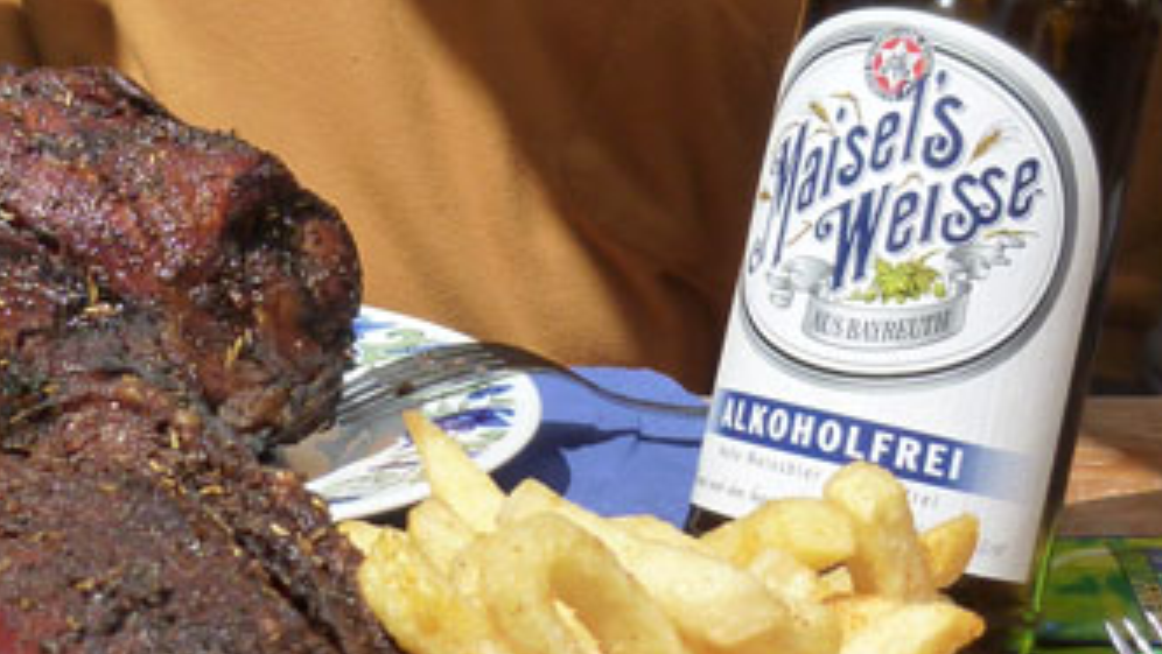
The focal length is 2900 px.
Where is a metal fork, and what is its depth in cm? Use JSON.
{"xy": [460, 375], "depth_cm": 67.9}
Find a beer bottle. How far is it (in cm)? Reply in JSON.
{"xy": [967, 50], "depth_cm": 51.5}
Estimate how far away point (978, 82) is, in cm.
51.2
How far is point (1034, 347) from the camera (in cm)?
51.7
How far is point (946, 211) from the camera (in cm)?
51.5
